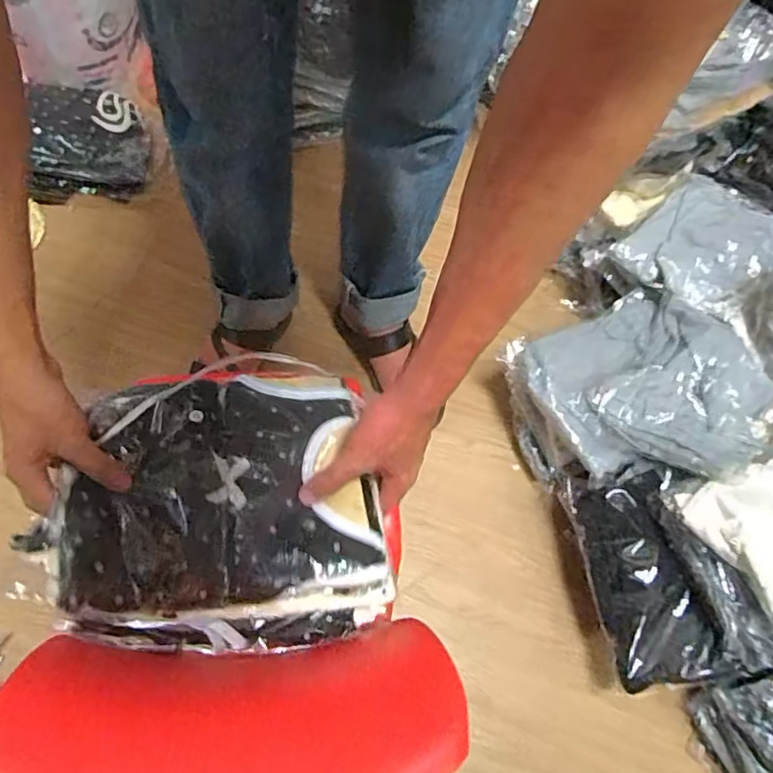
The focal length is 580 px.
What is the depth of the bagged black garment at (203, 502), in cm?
49.7
